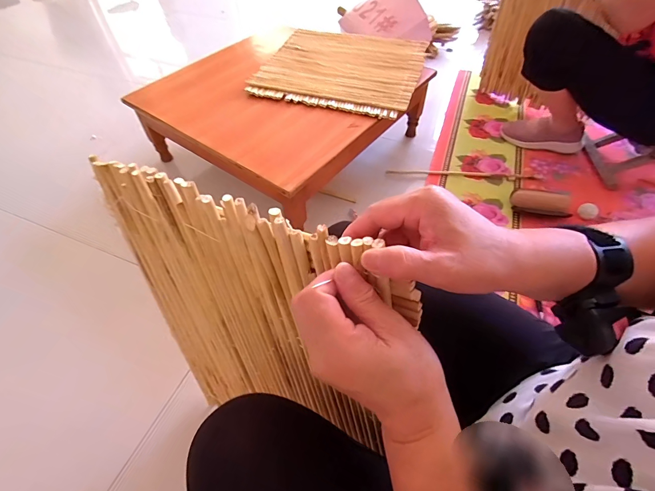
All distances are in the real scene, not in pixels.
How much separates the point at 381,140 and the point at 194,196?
1.087 metres

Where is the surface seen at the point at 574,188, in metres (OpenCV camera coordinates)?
(0.760, -0.175, 1.083)

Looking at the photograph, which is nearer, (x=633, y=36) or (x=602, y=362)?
(x=602, y=362)

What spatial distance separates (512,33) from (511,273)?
146.6cm

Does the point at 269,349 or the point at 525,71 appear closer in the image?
the point at 269,349

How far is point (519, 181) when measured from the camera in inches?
44.21

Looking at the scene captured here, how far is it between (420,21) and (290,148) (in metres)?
1.066

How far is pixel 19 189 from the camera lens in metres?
1.662

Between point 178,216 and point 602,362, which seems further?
point 178,216

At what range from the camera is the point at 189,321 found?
545mm

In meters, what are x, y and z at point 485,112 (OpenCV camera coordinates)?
(0.630, -0.528, 1.400)

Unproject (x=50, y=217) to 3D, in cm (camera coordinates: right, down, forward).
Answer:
(-136.1, -13.6, 172.8)

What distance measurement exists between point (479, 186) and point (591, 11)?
494 mm

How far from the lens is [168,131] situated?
103.8 cm

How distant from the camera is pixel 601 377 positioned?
260 millimetres

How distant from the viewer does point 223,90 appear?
1.061 m

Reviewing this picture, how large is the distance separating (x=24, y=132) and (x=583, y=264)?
223.2 centimetres

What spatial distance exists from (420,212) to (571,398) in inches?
7.60

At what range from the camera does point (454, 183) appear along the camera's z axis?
113.1 cm

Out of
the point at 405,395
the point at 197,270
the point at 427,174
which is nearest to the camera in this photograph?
the point at 405,395

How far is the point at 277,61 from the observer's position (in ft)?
3.744

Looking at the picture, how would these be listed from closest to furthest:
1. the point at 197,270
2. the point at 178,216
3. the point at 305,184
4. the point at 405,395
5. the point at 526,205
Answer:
the point at 405,395, the point at 178,216, the point at 197,270, the point at 305,184, the point at 526,205

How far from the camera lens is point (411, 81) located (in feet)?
3.467
